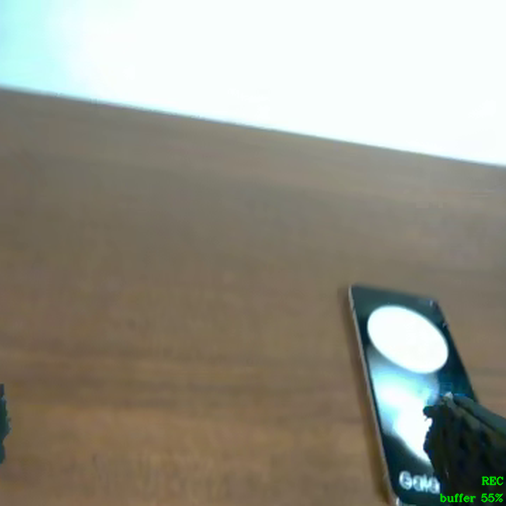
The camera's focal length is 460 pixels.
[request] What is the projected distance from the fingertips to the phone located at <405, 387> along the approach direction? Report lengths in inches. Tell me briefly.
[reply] 5.9 inches.
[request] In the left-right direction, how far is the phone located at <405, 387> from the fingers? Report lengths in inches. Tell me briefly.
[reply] Best guess: 4.4 inches right.
